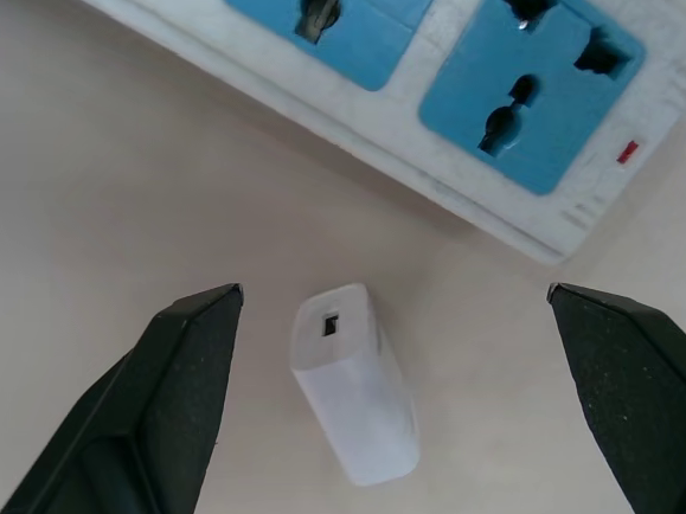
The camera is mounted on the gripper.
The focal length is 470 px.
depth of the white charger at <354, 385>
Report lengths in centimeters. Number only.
11.5
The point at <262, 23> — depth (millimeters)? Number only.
88
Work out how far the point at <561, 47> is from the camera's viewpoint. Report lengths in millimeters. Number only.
92
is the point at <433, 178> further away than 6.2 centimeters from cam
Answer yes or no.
yes
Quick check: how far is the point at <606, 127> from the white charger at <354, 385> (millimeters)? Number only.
82
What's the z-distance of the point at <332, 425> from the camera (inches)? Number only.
4.8
